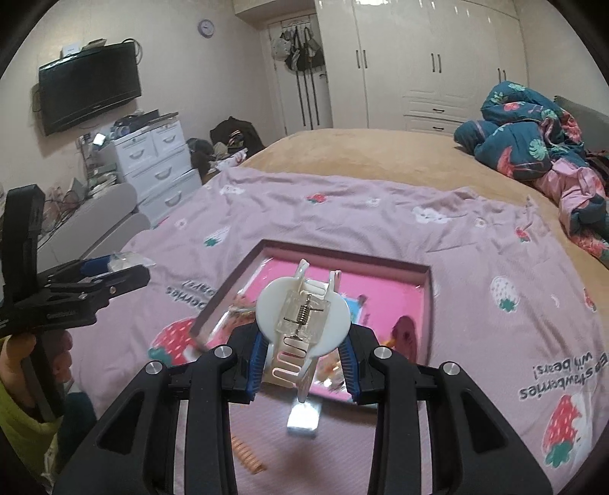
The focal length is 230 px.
Q1. How far is the small shiny packet located at (305, 417) from where the picture was taken? Give it in metres. Answer in a sentence.
A1. Seen from the camera, the small shiny packet located at (305, 417) lies at a depth of 0.204 m.

Q2. Where along the depth axis is the spot at (302, 179), counting from the camera? Give it in metres. Answer in a sentence.
A2. The spot at (302, 179) sits 0.699 m from the camera.

Q3. What depth would a depth sensor at the camera report for the spot at (433, 116)? Give it in metres. Answer in a sentence.
A3. Relative to the camera, the spot at (433, 116) sits at a depth of 1.891 m.

Q4. how far is the spot at (389, 325) from the small shiny packet located at (305, 417) in real life
Give it in metres. Answer in a sentence.
A4. As the crow flies, the small shiny packet located at (305, 417) to the spot at (389, 325) is 0.168 m.

